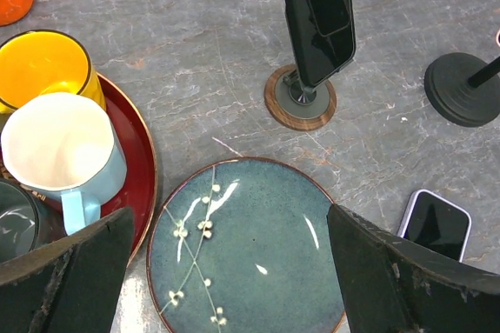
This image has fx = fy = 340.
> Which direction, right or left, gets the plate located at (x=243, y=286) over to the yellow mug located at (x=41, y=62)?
Left.
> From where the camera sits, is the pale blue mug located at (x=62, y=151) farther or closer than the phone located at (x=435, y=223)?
Closer.
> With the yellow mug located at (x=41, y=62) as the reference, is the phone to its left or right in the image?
Right.
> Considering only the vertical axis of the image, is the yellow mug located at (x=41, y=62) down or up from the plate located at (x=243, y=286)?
Up.
